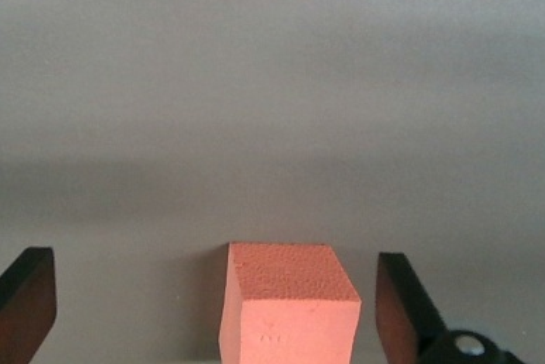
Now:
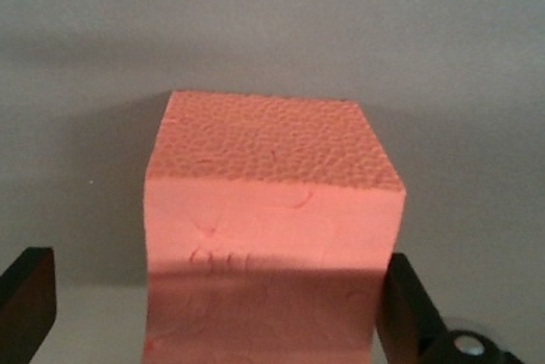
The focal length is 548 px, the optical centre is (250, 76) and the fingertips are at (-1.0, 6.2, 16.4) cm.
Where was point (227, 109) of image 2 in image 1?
[263, 255]
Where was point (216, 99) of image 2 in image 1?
[255, 248]
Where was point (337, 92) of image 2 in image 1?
[319, 239]
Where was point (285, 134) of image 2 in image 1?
[297, 270]
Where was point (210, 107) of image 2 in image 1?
[254, 254]
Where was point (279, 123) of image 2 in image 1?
[293, 263]
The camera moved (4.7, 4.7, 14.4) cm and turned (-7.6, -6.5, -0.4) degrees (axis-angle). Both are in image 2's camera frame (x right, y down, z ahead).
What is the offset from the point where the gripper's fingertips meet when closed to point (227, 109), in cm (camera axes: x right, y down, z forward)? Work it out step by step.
Same point in image 1: (263, 255)
Lens distortion: small
Corrected for the turn = (263, 255) rotated by (7.6, 6.5, 0.4) degrees = (323, 179)
Parallax in x = 323 − 227 = 96 px
Pixels from centre = 323 − 250 = 73 px
Depth = (focal length × move right − pixels from centre × move ahead) / parallax = (548 × 4.7 − 73 × 14.4) / 96 = (2575.6 − 1051.2) / 96 = 1524.4 / 96 = 15.9 cm
Right of the camera = (x − centre x) × depth / focal length = (227 − 250) × 15.9 / 548 = -0.7 cm
Down from the camera = (y − centre y) × depth / focal length = (109 − 76) × 15.9 / 548 = 1.0 cm
Offset = (right, down, depth) − fingertips = (-0.7, 1.0, 15.9) − (-1.0, 6.2, 16.4) = (0.3, -5.2, -0.5) cm
Between the fingers? no
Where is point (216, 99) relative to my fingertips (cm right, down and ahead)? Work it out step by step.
Same point in image 1: (255, 248)
Lens distortion: small
Corrected for the turn = (255, 248) rotated by (7.6, 6.5, 0.4) degrees = (316, 172)
Parallax in x = 316 − 216 = 100 px
Pixels from centre = 316 − 250 = 66 px
Depth = (focal length × move right − pixels from centre × move ahead) / parallax = (548 × 4.7 − 66 × 14.4) / 100 = (2575.6 − 950.4) / 100 = 1625.2 / 100 = 16.3 cm
Right of the camera = (x − centre x) × depth / focal length = (216 − 250) × 16.3 / 548 = -1.0 cm
Down from the camera = (y − centre y) × depth / focal length = (99 − 76) × 16.3 / 548 = 0.7 cm
Offset = (right, down, depth) − fingertips = (-1.0, 0.7, 16.3) − (-1.0, 6.2, 16.4) = (0.0, -5.5, -0.1) cm
Between the fingers? no
